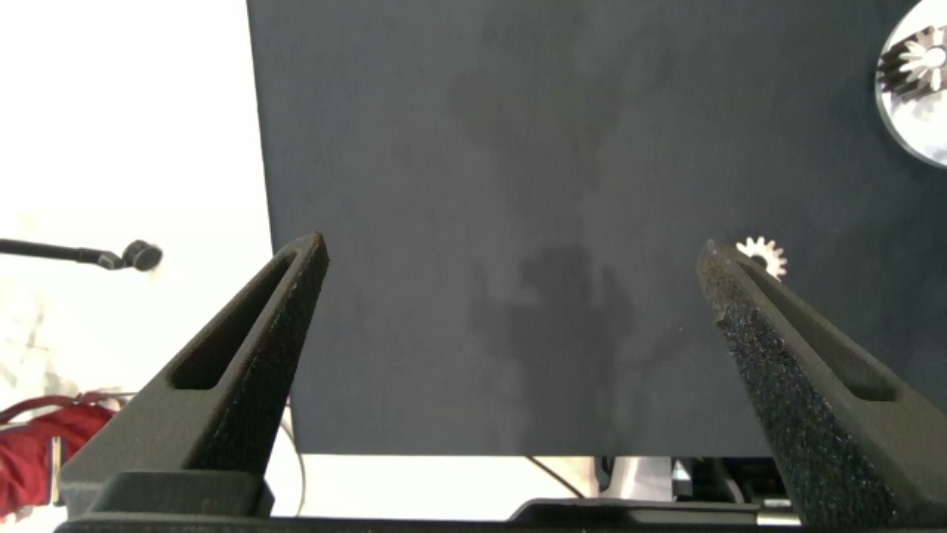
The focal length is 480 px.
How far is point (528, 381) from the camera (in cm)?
41.7
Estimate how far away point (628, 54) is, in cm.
38.1
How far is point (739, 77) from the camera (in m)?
0.368
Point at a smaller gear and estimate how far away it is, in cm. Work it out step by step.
Location: (777, 261)
Edge pixels: (748, 239), (783, 266)
Size in the image = sqrt((783 - 748)^2 + (266 - 239)^2) = 44 px
Actual size ≈ 3.2 cm
Depth = focal length * actual size / size in the image = 480 * 3.2 / 44 = 34.9 cm
